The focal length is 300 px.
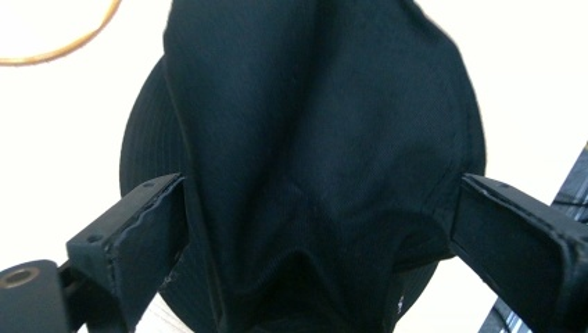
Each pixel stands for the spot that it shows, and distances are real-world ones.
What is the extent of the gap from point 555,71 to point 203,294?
36.1 centimetres

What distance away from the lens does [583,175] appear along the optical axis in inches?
38.96

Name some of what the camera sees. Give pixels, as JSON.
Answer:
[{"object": "black hat", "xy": [312, 125]}]

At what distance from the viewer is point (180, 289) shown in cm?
21.3

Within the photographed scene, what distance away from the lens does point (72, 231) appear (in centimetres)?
21.3

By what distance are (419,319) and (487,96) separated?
20.0 cm

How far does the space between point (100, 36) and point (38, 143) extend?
9.3 centimetres

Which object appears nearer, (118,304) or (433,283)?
(118,304)

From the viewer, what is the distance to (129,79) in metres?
0.230

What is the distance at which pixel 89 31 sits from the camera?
232 millimetres

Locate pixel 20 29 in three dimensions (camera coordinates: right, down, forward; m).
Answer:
(-0.207, -0.103, 0.228)

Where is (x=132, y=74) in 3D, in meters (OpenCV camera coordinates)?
(-0.124, -0.071, 0.231)

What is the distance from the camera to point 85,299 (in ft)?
0.200

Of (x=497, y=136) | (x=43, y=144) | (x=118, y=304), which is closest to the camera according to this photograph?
(x=118, y=304)

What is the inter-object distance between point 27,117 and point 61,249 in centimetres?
10.0

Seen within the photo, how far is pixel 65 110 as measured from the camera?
0.223 metres

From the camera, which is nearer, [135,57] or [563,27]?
[135,57]

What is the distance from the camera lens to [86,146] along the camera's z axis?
22.1cm
